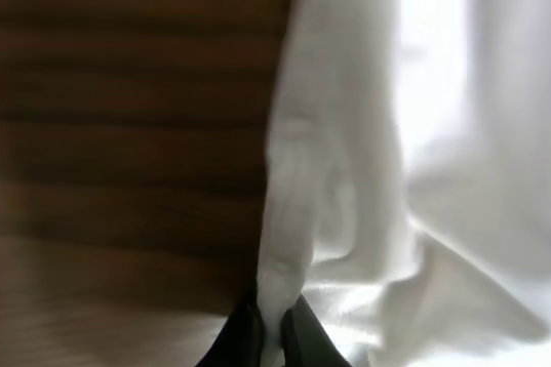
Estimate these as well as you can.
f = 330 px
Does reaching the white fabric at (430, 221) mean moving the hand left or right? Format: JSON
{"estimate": "right"}
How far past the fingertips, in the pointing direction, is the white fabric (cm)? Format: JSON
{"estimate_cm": 1.9}
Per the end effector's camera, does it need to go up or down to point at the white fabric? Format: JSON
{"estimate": "up"}
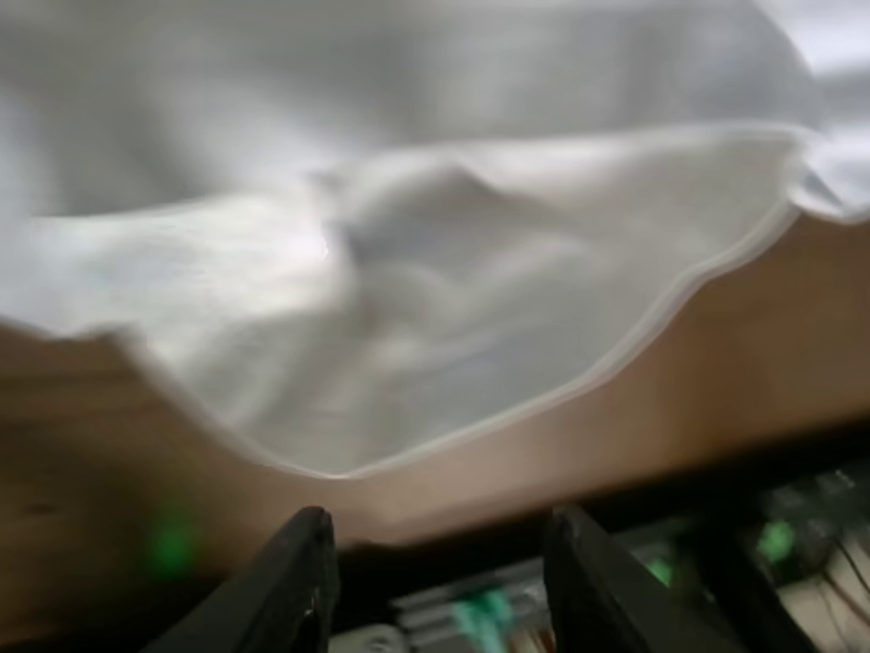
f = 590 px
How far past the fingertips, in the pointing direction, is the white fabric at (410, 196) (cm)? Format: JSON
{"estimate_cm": 8.5}
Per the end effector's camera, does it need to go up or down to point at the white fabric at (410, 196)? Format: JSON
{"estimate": "up"}
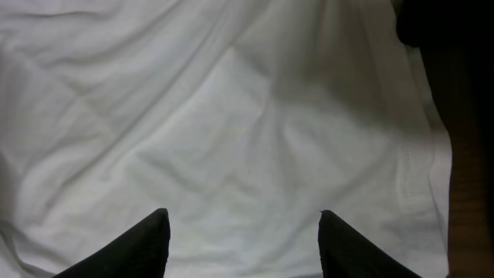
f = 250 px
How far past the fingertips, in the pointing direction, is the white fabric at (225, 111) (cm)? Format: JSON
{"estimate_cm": 12.7}
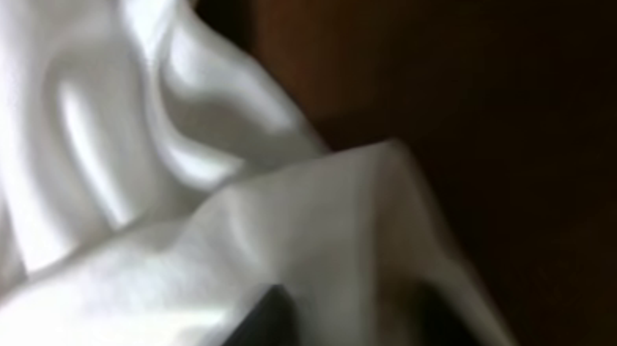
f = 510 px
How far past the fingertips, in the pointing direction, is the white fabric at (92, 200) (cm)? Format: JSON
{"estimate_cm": 2.4}
